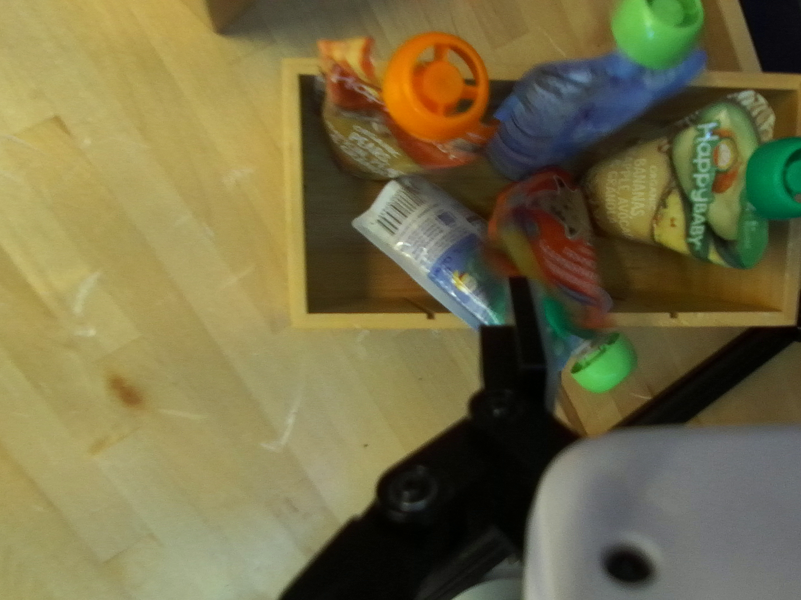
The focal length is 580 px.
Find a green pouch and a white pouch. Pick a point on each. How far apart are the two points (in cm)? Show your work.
Green pouch: at (672, 200), depth ≈ 28.5 cm
White pouch: at (426, 239), depth ≈ 28.9 cm
Gap across the image ≈ 12.1 cm
Depth gap = 28.9 - 28.5 = 0.4 cm
Total distance = sqrt(gap across the image^2 + depth gap^2) = sqrt(12.1^2 + 0.4^2) = 12.1 cm
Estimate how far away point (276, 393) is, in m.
0.338
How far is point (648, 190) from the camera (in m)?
0.294
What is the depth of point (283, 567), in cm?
35.3
